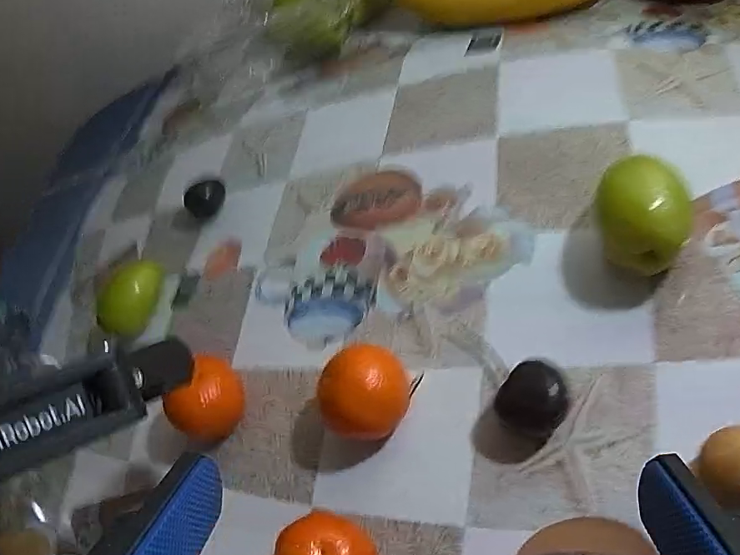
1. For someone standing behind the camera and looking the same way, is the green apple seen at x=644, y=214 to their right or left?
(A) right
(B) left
A
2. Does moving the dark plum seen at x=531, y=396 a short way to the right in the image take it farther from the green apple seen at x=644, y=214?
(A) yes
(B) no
B
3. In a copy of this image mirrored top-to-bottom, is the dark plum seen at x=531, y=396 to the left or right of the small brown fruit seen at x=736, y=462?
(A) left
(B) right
A
